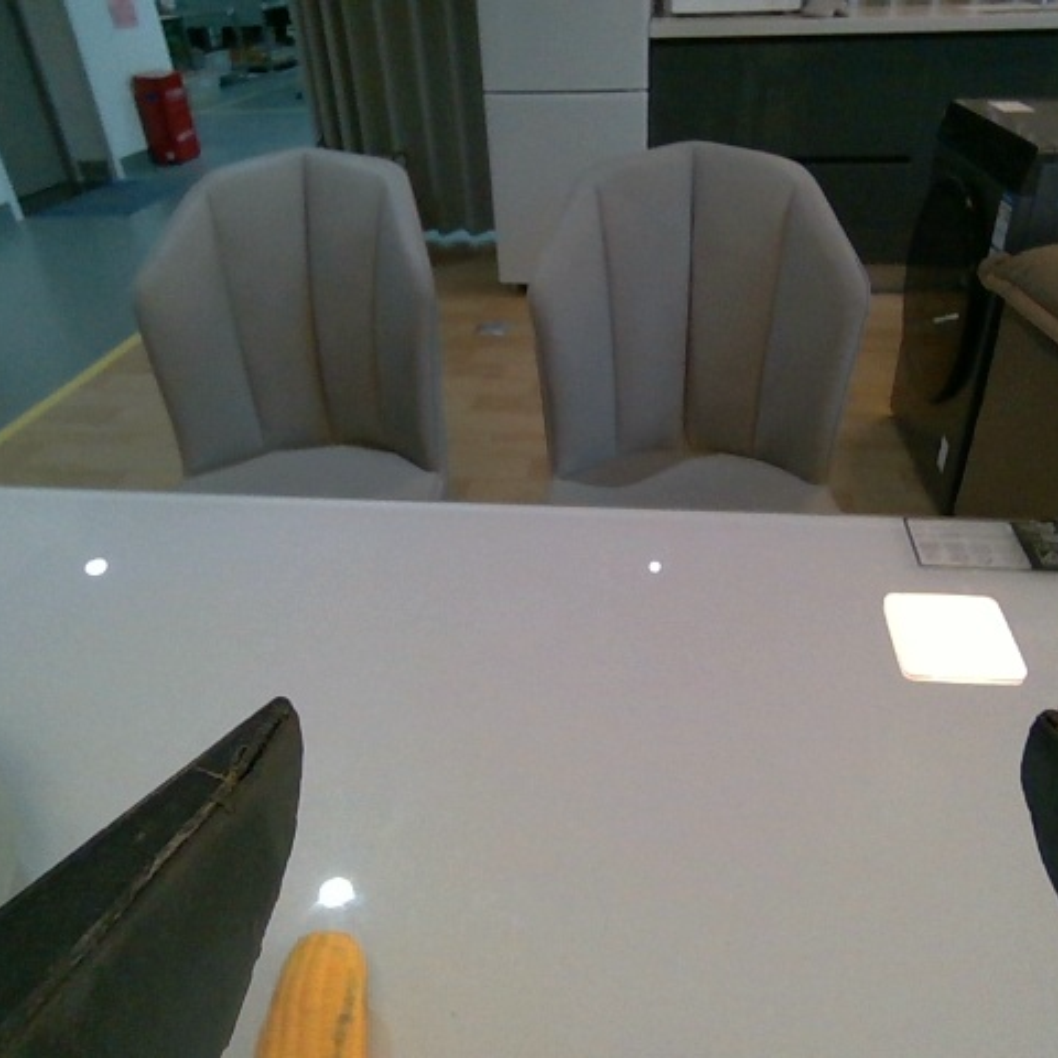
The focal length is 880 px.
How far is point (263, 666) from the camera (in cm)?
64.1
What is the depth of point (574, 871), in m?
0.490
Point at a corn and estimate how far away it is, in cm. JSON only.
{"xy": [318, 999], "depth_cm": 37.7}
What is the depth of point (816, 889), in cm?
47.9
